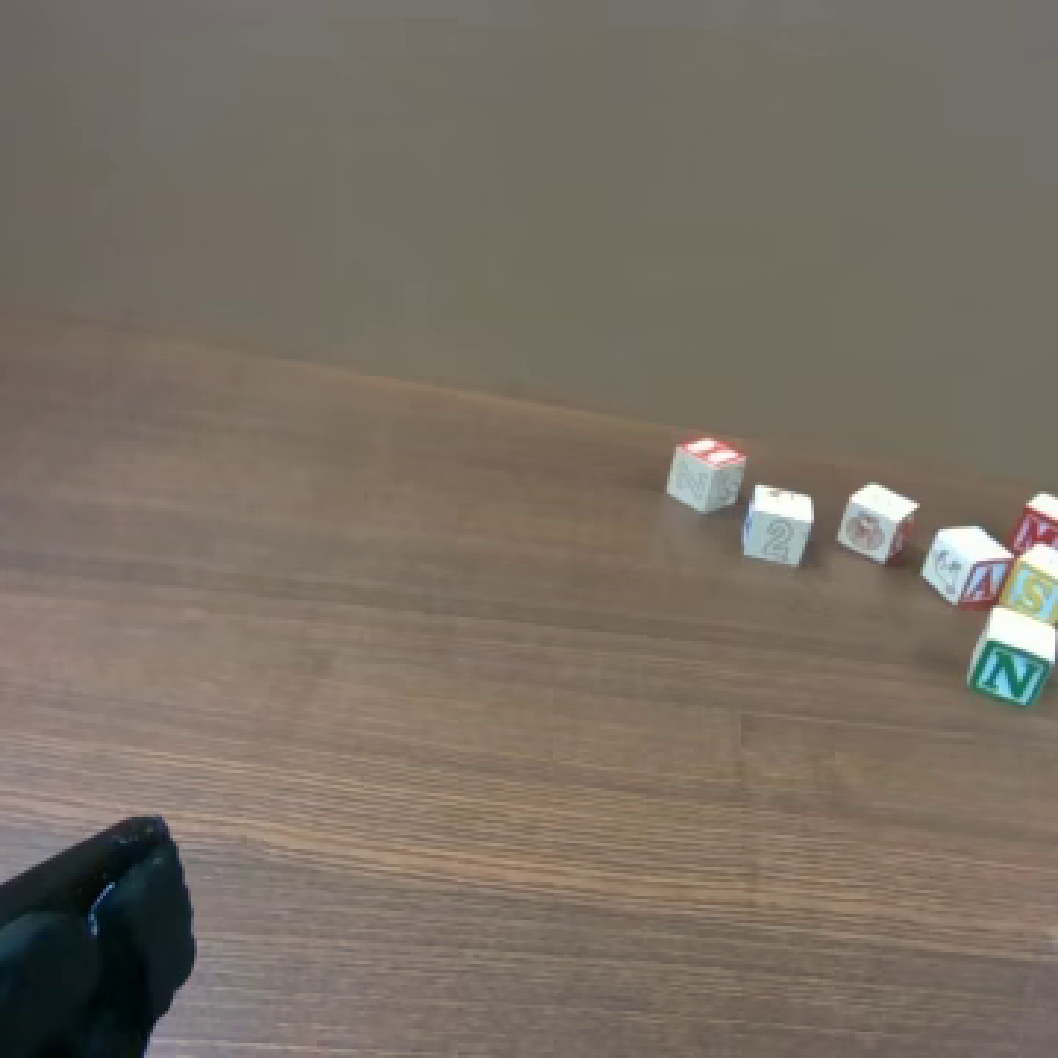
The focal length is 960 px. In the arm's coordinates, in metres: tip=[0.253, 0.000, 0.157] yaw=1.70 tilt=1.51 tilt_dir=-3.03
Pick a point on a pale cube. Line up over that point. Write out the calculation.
Pale cube: at (971, 559)
Spot straight below the gripper: below the image
Gap right in the image: about 0.198 m
Gap up in the image: about 0.354 m
Image right, in the arm's axes = (cos(yaw), sin(yaw)) = (cos(1.70), sin(1.70)) = (-0.129, 0.992)
Image up, in the arm's axes = (-sin(yaw), cos(yaw)) = (-0.992, -0.129)
Move = gap right * image right + gap up * image up = 0.198 * (-0.129, 0.992) + 0.354 * (-0.992, -0.129) = (-0.377, 0.151) m
Goal = tip + move = (0.253, 0.000) + (-0.377, 0.151) = (-0.124, 0.151) m
Length of the move = sqrt((-0.377)^2 + 0.151^2) = 0.406 m
Already lined up (within 0.02 m)? 0.406 >= 0.02, so no
